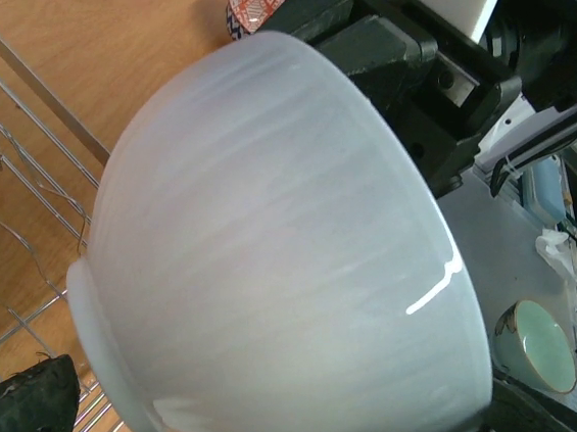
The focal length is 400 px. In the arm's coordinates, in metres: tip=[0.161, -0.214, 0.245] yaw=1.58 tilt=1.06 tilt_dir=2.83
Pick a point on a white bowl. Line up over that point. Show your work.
White bowl: pixel (275, 305)
Going straight down, the gripper lands at: (264, 383)
Gap right in the picture: about -0.020 m, ignoring height (the point only appears right of the landing spot because of the viewpoint)
Gap up in the picture: about 0.003 m
Picture right, in the arm's axes = (cos(yaw), sin(yaw)) = (cos(1.58), sin(1.58)) = (-0.009, 1.000)
Picture up, in the arm's axes = (-sin(yaw), cos(yaw)) = (-1.000, -0.009)
Move = gap right * picture right + gap up * picture up = -0.020 * (-0.009, 1.000) + 0.003 * (-1.000, -0.009) = (-0.003, -0.020) m
Target = tip + move = (0.161, -0.214) + (-0.003, -0.020) = (0.158, -0.234) m
Length of the move = sqrt((-0.003)^2 + (-0.020)^2) = 0.02022 m
Lined up before moving (within 0.02 m)? 0.02022 >= 0.02, so no
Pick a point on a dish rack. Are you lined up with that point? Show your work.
Dish rack: pixel (20, 169)
Going straight down, the gripper lands at: (264, 383)
Gap right in the picture: about -0.100 m
Gap up in the picture: about 0.195 m
Picture right, in the arm's axes = (cos(yaw), sin(yaw)) = (cos(1.58), sin(1.58)) = (-0.009, 1.000)
Picture up, in the arm's axes = (-sin(yaw), cos(yaw)) = (-1.000, -0.009)
Move = gap right * picture right + gap up * picture up = -0.100 * (-0.009, 1.000) + 0.195 * (-1.000, -0.009) = (-0.194, -0.102) m
Target = tip + move = (0.161, -0.214) + (-0.194, -0.102) = (-0.033, -0.316) m
Length of the move = sqrt((-0.194)^2 + (-0.102)^2) = 0.219 m
Lined up (within 0.02 m)? 0.219 >= 0.02, so no
